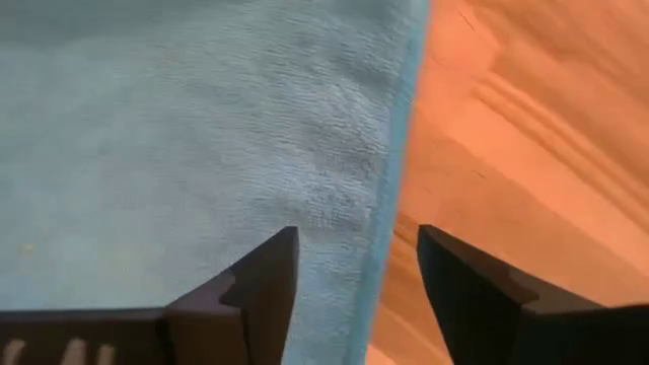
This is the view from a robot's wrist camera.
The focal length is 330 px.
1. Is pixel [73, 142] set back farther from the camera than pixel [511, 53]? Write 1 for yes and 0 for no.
1
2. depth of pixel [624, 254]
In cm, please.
12.4cm
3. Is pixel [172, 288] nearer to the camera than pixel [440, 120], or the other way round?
pixel [440, 120]
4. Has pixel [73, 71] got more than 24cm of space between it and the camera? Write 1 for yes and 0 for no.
0
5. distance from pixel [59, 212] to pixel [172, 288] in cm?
6.8cm
